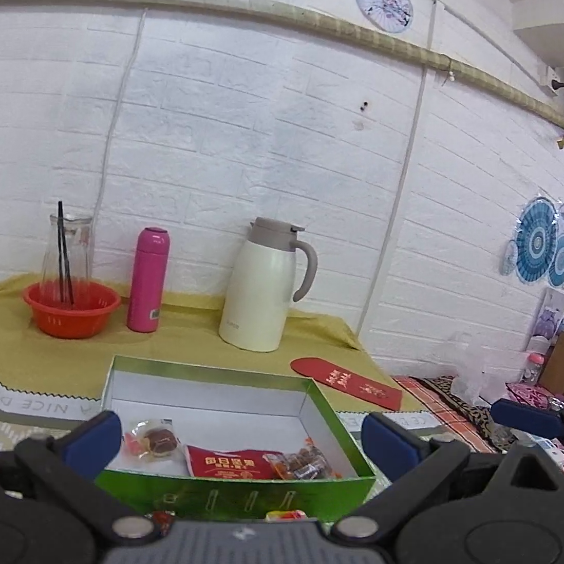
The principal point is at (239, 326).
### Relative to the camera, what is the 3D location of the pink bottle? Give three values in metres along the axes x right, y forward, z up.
(-0.171, 0.672, 0.146)

